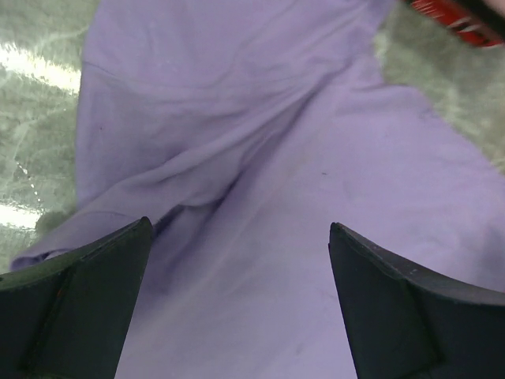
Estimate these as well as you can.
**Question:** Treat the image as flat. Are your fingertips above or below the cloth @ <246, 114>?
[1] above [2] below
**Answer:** 2

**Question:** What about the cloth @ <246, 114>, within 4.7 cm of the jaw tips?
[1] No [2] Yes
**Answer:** 1

